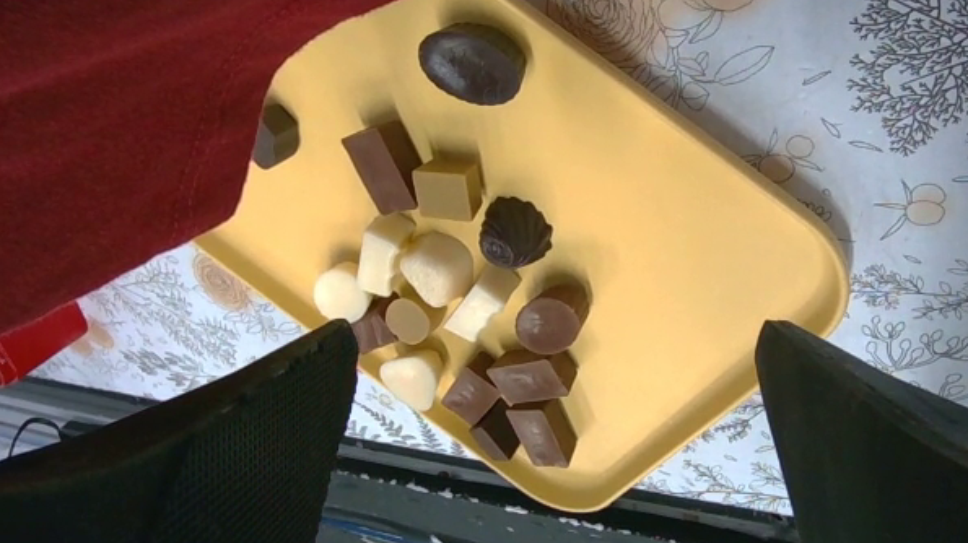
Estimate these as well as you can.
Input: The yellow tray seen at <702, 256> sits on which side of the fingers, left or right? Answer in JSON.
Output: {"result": "right"}
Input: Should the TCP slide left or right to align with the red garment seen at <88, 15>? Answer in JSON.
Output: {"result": "left"}
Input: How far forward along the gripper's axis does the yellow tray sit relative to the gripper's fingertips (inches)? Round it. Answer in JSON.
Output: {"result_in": 3}
